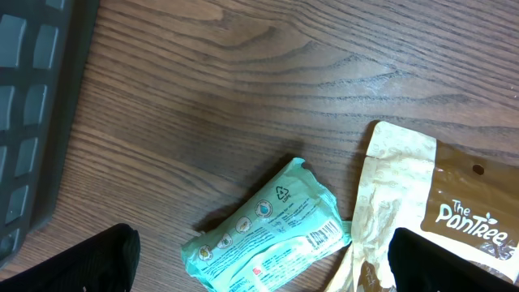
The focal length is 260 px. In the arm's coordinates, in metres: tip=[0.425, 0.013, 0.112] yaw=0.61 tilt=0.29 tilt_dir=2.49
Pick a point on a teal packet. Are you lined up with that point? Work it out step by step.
Teal packet: at (285, 229)
Where the gripper would land: (272, 163)
Error right in the image: about 0.012 m
Error up in the image: about -0.044 m
Image right, in the arm's axes = (cos(yaw), sin(yaw)) = (cos(0.61), sin(0.61)) = (0.820, 0.573)
Image up, in the arm's axes = (-sin(yaw), cos(yaw)) = (-0.573, 0.820)
Move = error right * image right + error up * image up = 0.012 * (0.820, 0.573) + (-0.044) * (-0.573, 0.820) = (0.035, -0.029) m
New position = tip + move = (0.425, 0.013) + (0.035, -0.029) = (0.460, -0.016) m
Distance to move = sqrt(0.035^2 + (-0.029)^2) = 0.045 m
Lined up (within 0.02 m)? 0.045 >= 0.02, so no
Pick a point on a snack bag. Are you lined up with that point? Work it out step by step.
Snack bag: at (439, 191)
Where the gripper would land: (272, 163)
Error right in the image: about 0.111 m
Error up in the image: about -0.008 m
Image right, in the arm's axes = (cos(yaw), sin(yaw)) = (cos(0.61), sin(0.61)) = (0.820, 0.573)
Image up, in the arm's axes = (-sin(yaw), cos(yaw)) = (-0.573, 0.820)
Move = error right * image right + error up * image up = 0.111 * (0.820, 0.573) + (-0.008) * (-0.573, 0.820) = (0.096, 0.057) m
New position = tip + move = (0.425, 0.013) + (0.096, 0.057) = (0.521, 0.070) m
Distance to move = sqrt(0.096^2 + 0.057^2) = 0.112 m
Lined up (within 0.02 m)? 0.112 >= 0.02, so no
